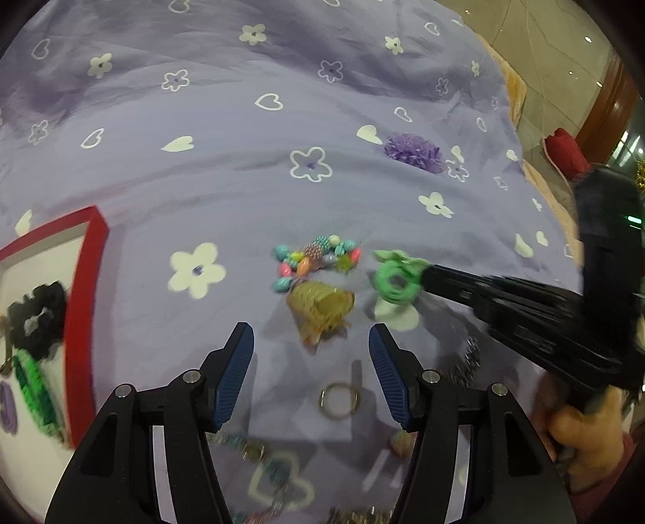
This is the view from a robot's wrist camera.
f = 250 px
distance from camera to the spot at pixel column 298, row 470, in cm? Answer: 10.4 centimetres
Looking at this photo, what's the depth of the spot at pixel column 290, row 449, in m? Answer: 0.112 metres
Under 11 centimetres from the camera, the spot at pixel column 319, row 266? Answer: Nope
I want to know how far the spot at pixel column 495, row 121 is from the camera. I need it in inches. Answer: 16.7 inches
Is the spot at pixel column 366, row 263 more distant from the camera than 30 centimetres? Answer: Nope
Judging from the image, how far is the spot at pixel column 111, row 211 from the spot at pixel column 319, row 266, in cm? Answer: 19.6 centimetres
